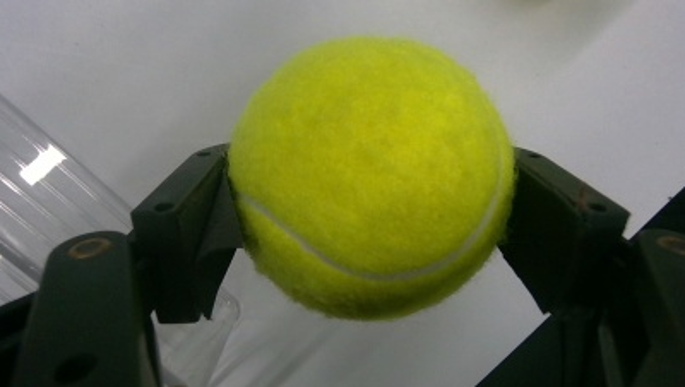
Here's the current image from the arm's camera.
Measured from the camera, is the point at (204, 257) farther than the point at (108, 163)? Answer yes or no. -> No.
Quick one: depth of the point at (303, 218)? Tell me briefly. -> Depth: 6.4 centimeters.
How far is the point at (12, 28) away from the point at (108, 163)? Tell me briefly. -> ~6.8 centimeters
What's the depth of the point at (307, 262) in this frame? Tell me briefly. -> Close to 6.6 centimeters.
how far is it the point at (303, 218) to the point at (261, 29)
Tell me briefly. -> That's roughly 13.5 centimeters.
Could you tell me how far apart the point at (204, 257) and the point at (307, 262) really are? Tell me briefly. -> Straight line: 2.5 centimeters.
Is distance camera to the point at (12, 28) smaller than 8.2 centimeters? Answer yes or no. -> No.
